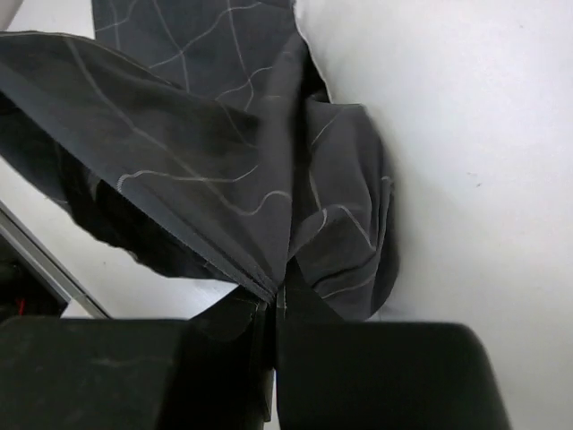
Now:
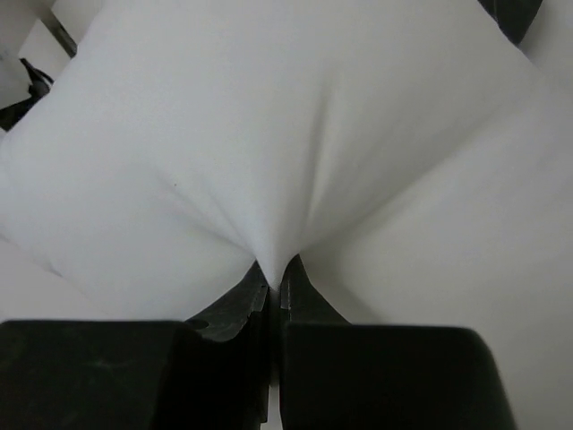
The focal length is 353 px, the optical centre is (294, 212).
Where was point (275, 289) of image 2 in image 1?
on the gripper
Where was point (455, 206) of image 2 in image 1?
out of view
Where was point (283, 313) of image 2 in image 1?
on the gripper
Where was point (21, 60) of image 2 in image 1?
out of view
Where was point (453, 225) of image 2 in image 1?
out of view
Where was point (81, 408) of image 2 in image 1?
on the gripper
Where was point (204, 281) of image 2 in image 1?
out of view
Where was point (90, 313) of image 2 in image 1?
out of view
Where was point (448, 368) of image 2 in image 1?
on the gripper
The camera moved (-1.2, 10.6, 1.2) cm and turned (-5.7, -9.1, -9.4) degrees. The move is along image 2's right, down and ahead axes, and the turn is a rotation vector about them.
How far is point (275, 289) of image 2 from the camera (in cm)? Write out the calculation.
In image 1: it moves with the camera, so can't triangulate
Depth ≈ 9.9 cm
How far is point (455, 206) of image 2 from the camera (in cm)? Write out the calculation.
In image 1: out of view, so can't triangulate
Depth ≈ 16.5 cm
